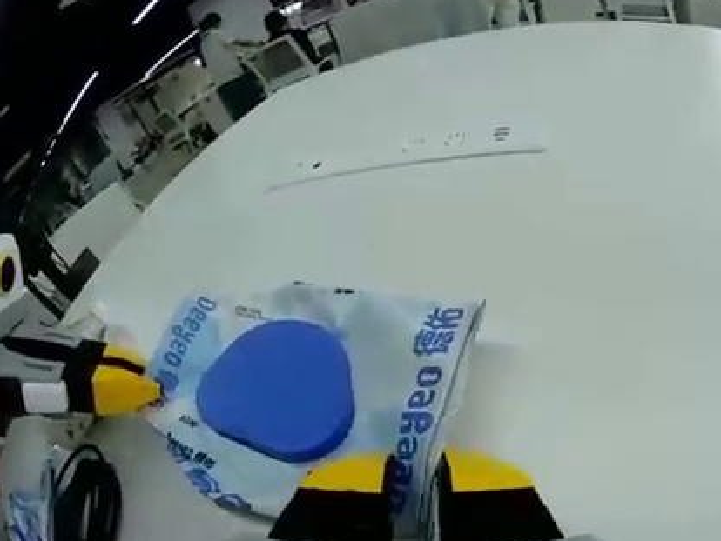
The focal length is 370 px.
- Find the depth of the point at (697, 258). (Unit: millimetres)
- That's 133 millimetres.
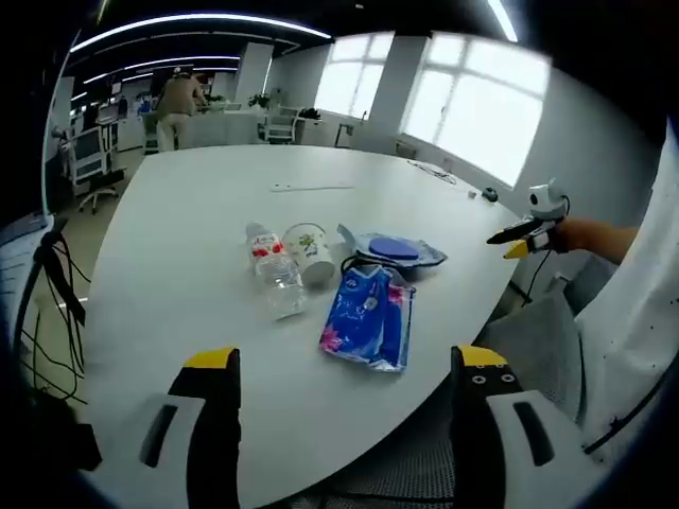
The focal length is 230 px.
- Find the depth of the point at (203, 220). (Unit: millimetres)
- That's 396 millimetres.
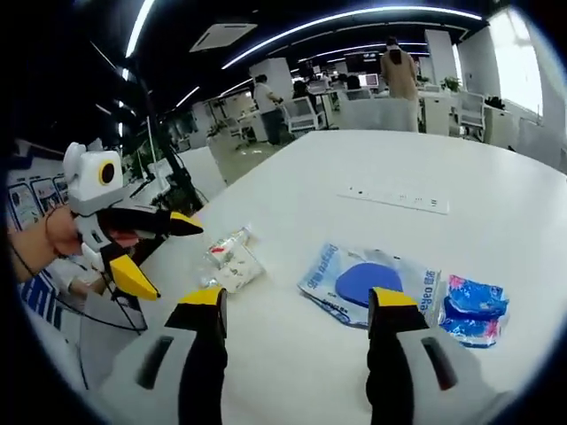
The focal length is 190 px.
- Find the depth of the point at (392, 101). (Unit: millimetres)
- That's 842 millimetres.
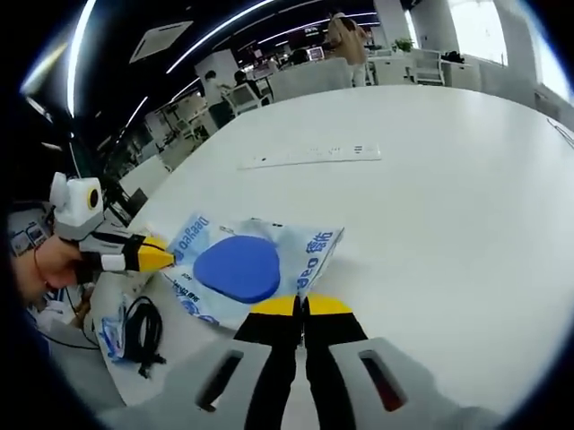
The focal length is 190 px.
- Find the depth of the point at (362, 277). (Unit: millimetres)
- That's 161 millimetres.
